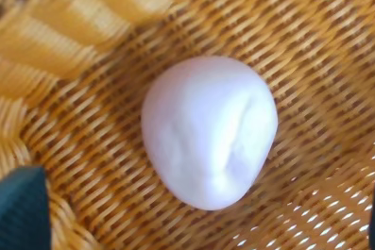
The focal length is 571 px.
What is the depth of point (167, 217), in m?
0.283
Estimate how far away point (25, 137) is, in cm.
27.6
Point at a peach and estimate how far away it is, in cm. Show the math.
Position in the image: (210, 131)
Opposite edges: (172, 193), (238, 62)
Size in pixels = sqrt((238 - 172)**2 + (193 - 62)**2) = 147 px
Actual size ~ 6.5 cm
Distance = focal length * actual size / size in pixels = 571 * 6.5 / 147 = 25.2 cm
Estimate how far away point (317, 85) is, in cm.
28.1
